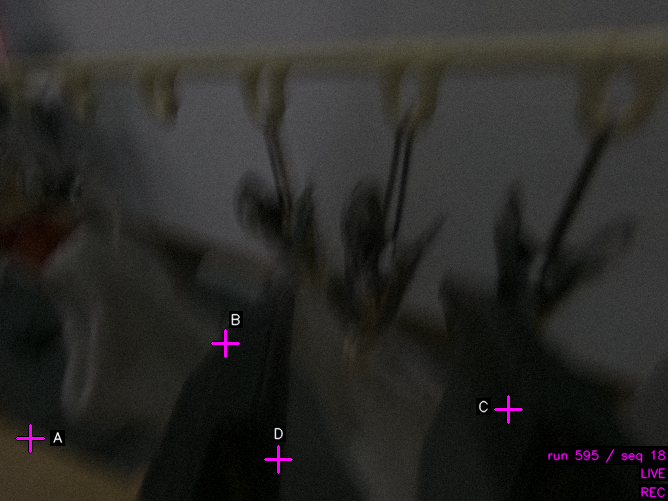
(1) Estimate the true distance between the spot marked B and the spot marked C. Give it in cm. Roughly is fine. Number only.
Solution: 5
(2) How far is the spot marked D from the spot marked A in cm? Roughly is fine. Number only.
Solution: 35
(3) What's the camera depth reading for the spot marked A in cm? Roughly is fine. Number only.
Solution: 32
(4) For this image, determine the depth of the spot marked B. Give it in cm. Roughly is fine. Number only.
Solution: 7
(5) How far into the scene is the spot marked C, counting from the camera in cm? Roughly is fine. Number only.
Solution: 7
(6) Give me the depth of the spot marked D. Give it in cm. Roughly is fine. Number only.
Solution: 7
